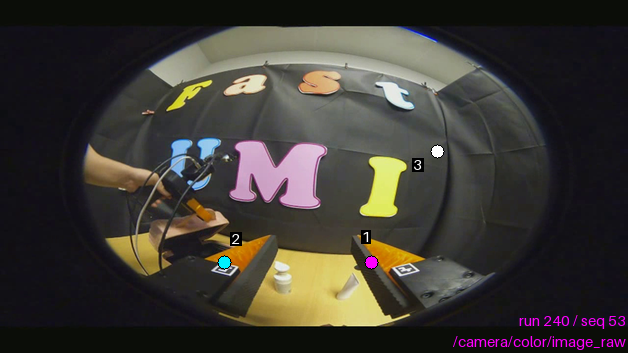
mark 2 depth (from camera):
0.078 metres
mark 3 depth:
0.582 metres
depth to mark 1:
0.085 metres
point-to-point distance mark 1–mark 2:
0.099 metres
